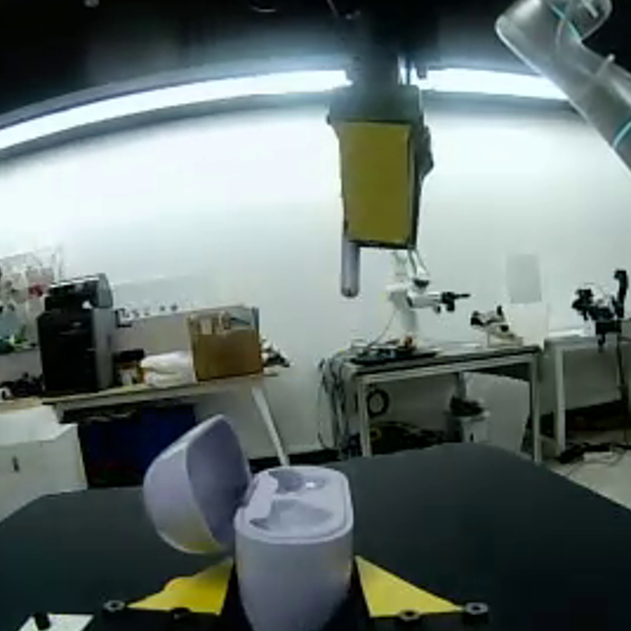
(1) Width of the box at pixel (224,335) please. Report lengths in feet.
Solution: Roughly 1.1ft.
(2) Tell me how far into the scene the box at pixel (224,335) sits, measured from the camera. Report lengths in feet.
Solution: Roughly 8.1ft.
